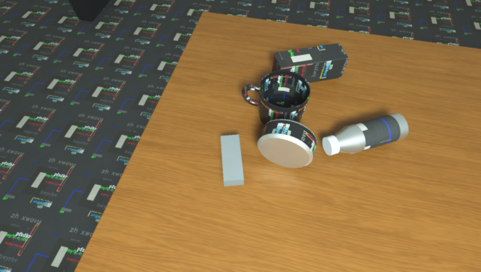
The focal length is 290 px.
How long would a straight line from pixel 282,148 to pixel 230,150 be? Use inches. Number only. 3
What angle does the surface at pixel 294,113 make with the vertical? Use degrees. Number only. 1
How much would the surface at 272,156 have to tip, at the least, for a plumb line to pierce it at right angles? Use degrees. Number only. 90
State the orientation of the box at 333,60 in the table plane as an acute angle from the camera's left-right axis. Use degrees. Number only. 12
